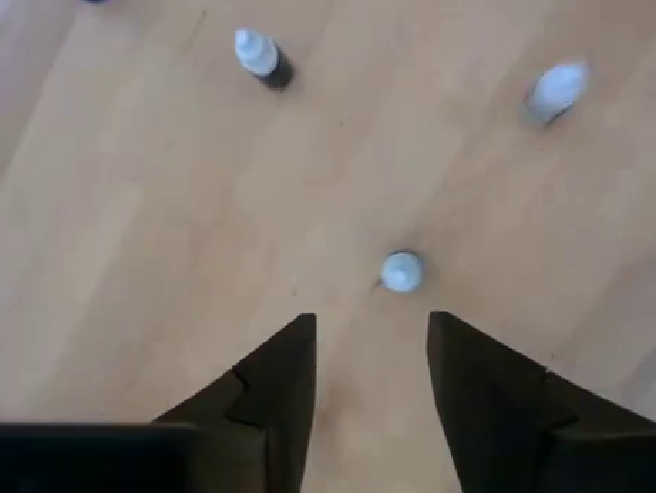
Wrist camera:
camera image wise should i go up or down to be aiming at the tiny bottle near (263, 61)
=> Up.
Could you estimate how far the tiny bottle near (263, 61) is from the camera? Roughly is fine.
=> 21 cm.
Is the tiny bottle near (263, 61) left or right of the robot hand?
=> Left.
